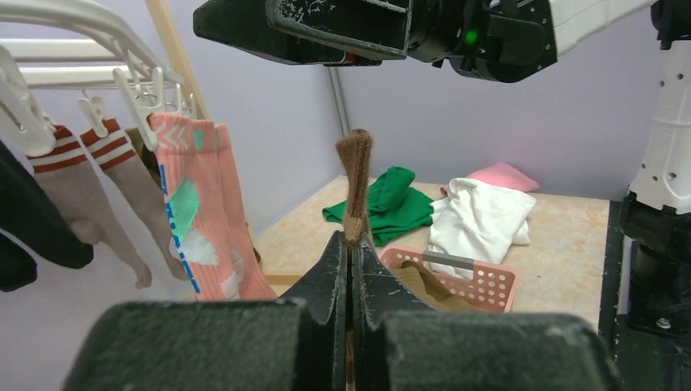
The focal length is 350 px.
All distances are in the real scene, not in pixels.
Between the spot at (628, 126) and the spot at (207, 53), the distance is 89 cm.
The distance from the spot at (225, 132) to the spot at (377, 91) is 72 cm.
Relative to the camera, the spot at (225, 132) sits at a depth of 36 cm.
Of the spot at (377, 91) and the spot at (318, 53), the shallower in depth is the spot at (318, 53).
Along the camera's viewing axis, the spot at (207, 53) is 75 cm out.
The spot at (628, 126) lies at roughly 70 cm from the camera.
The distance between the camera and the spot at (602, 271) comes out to 56 cm.
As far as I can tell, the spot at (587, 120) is 74 cm from the camera.
